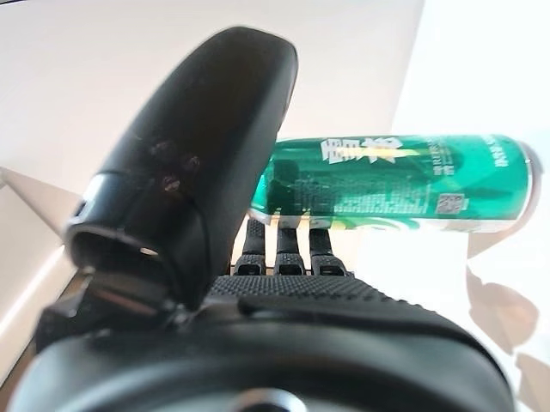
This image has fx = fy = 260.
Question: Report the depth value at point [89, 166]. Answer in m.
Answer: 0.517m

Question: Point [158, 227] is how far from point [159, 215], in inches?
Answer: 0.1in

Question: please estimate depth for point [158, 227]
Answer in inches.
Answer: 1.9in

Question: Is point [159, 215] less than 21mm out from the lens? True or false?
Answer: false

